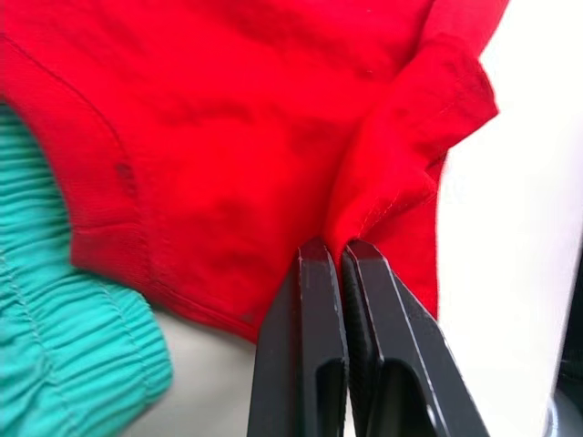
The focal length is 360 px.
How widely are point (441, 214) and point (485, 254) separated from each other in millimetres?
28

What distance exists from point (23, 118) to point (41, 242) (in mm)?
29

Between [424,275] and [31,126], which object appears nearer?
[31,126]

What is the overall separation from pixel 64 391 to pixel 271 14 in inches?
5.02

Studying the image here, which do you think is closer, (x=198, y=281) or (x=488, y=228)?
(x=198, y=281)

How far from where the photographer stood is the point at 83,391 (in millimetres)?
76

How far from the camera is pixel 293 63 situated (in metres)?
0.13

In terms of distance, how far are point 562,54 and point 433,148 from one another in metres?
0.15

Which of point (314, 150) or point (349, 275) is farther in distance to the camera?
point (314, 150)

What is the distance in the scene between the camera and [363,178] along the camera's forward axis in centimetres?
9.9

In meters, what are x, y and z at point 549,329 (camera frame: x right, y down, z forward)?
(0.113, 0.049, 0.155)

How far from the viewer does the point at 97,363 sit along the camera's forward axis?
0.08 meters

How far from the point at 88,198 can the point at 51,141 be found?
1.6cm

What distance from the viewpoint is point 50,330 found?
0.258 feet

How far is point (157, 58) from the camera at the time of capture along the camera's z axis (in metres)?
0.10

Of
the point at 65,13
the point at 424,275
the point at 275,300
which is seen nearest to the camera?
the point at 275,300

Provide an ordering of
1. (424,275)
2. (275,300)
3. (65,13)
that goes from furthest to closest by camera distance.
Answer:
(424,275), (65,13), (275,300)

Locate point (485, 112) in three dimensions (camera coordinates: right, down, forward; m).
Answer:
(0.078, -0.043, 0.144)

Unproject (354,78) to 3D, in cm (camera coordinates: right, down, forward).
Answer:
(2.4, -5.4, 13.9)

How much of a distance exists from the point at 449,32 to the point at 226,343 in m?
0.15

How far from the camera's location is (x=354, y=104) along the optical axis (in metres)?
0.13

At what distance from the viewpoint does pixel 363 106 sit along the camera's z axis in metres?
0.13

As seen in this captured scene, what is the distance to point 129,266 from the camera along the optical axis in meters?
0.09
